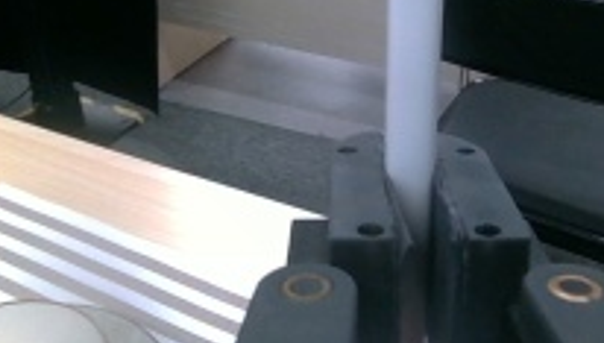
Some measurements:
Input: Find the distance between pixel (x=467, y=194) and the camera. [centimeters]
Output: 9 centimeters
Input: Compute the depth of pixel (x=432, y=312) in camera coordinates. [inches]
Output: 4 inches
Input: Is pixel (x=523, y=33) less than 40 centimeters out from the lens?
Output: no
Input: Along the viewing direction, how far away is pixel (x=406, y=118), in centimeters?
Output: 9 centimeters
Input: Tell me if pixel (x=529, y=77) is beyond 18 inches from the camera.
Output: yes
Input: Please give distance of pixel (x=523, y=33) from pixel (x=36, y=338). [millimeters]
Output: 661 millimeters
